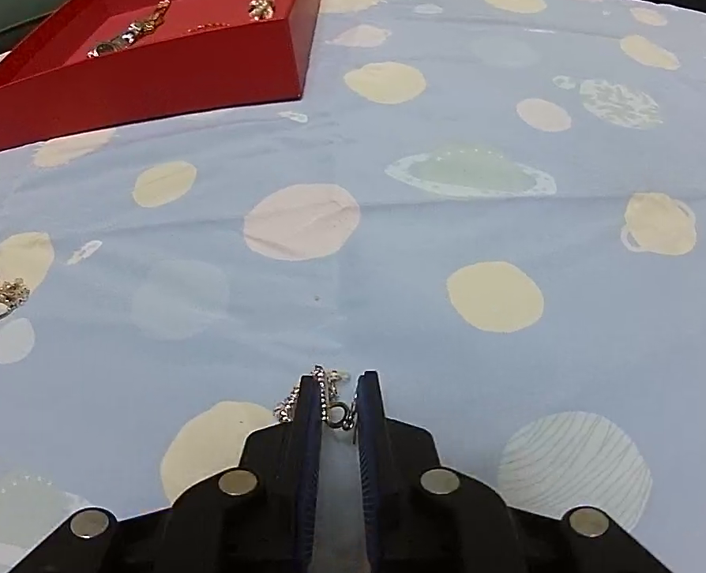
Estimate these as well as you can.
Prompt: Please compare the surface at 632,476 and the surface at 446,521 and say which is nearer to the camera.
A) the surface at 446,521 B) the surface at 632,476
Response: A

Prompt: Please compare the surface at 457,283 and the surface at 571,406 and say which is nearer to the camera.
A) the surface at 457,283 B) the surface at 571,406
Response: B

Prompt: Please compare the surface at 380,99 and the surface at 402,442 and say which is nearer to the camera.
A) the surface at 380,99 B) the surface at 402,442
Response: B

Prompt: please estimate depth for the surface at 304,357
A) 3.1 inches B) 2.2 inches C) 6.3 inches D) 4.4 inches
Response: C

